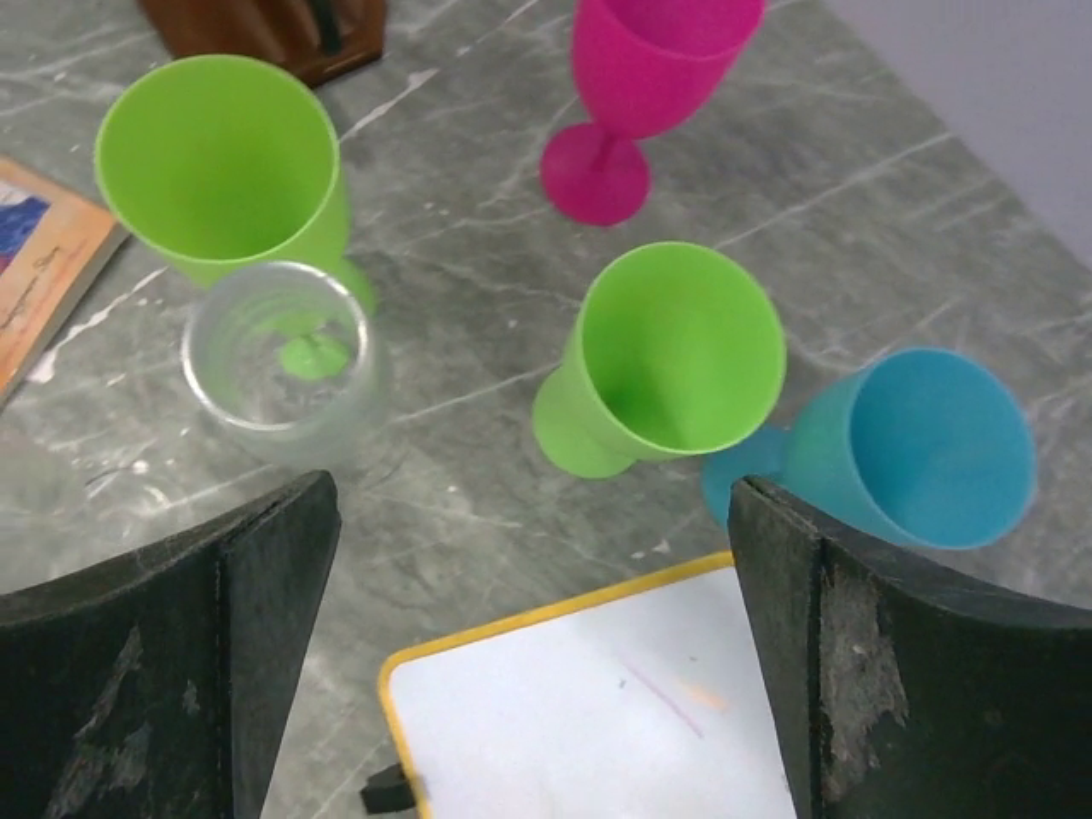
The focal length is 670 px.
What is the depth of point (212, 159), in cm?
28.5
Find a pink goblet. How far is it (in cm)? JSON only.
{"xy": [650, 58], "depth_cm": 28.6}
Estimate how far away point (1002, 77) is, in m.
0.455
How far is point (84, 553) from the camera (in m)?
0.356
